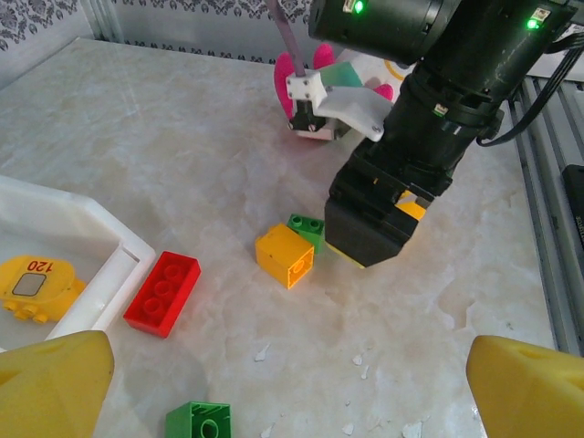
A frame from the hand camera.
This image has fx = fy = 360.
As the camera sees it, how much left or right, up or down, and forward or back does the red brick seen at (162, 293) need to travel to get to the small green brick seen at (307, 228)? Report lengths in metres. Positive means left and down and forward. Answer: [-0.115, -0.050, 0.030]
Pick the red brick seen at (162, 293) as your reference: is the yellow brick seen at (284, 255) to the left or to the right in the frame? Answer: right
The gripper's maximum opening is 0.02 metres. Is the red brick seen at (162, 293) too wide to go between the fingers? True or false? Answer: true
